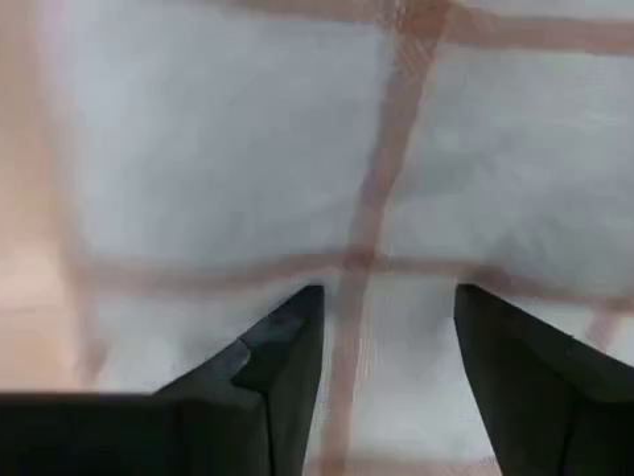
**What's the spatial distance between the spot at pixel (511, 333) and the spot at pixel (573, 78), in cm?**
5.7 cm

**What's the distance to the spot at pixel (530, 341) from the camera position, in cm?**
7.0 cm

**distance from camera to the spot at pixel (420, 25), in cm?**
8.6 cm

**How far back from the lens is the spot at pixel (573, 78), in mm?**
87 mm

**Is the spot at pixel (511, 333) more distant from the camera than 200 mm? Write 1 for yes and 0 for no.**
0

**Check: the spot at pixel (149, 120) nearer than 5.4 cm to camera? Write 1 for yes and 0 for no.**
0

